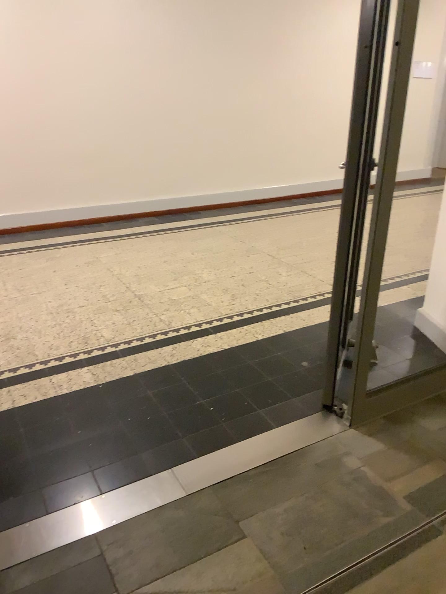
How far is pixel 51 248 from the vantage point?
4664 mm

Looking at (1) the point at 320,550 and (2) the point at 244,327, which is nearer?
(1) the point at 320,550

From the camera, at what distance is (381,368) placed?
2615 mm

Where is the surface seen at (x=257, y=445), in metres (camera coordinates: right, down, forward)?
(0.15, 0.67, 2.12)

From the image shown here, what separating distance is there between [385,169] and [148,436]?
1620 mm

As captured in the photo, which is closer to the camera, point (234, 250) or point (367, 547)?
point (367, 547)

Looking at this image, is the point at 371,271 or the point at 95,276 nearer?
the point at 371,271

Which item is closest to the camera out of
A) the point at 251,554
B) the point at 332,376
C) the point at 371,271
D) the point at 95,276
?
the point at 251,554

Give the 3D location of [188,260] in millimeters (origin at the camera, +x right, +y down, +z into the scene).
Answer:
(-299, -270, 4348)

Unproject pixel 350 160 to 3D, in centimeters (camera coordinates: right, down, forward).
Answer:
(61, -62, 233)

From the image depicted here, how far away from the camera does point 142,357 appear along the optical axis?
282 centimetres

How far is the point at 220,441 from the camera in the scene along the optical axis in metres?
2.14

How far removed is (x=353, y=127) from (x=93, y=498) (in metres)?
1.93

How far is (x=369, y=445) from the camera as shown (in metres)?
2.12

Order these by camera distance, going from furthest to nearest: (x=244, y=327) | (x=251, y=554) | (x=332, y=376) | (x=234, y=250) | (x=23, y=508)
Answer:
(x=234, y=250)
(x=244, y=327)
(x=332, y=376)
(x=23, y=508)
(x=251, y=554)

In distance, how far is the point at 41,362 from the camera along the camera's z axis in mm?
2762

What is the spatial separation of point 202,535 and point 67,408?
986 millimetres

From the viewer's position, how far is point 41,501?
5.98 ft

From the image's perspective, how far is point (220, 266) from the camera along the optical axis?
419cm

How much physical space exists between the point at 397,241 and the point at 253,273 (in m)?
1.35

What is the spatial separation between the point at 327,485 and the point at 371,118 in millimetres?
1584

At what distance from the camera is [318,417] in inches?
90.5

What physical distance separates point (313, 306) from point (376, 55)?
5.84 feet
